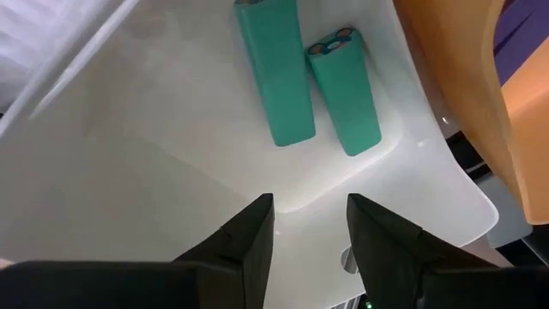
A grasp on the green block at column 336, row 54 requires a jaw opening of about 2.5cm.
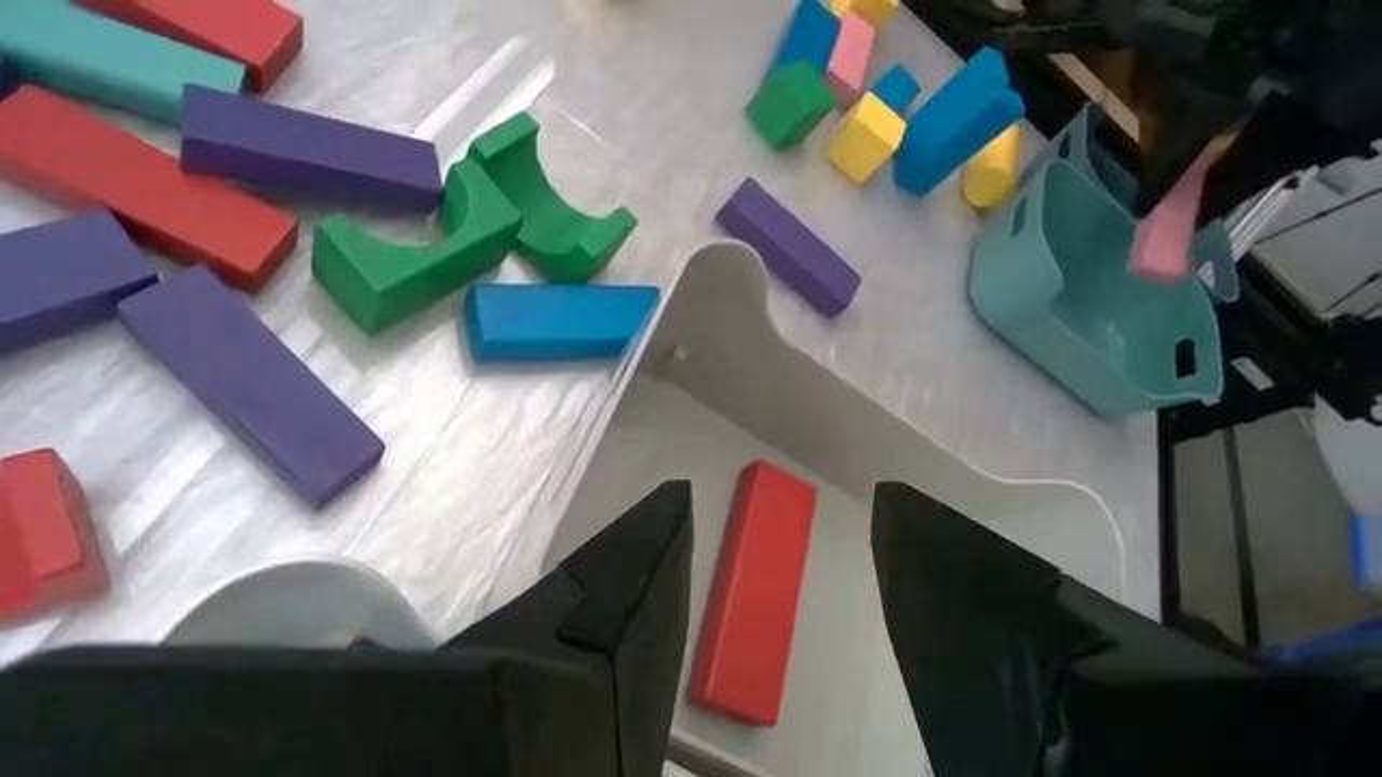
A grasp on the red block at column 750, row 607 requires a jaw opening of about 3.1cm.
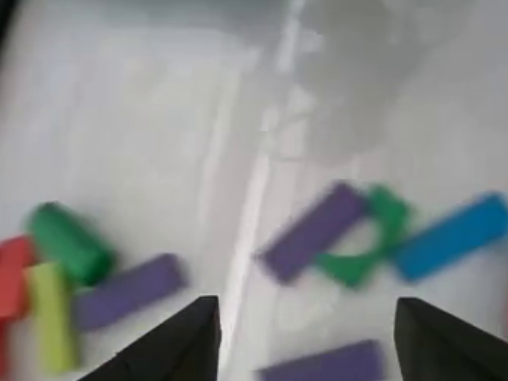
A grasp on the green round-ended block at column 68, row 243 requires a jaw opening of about 3.0cm.
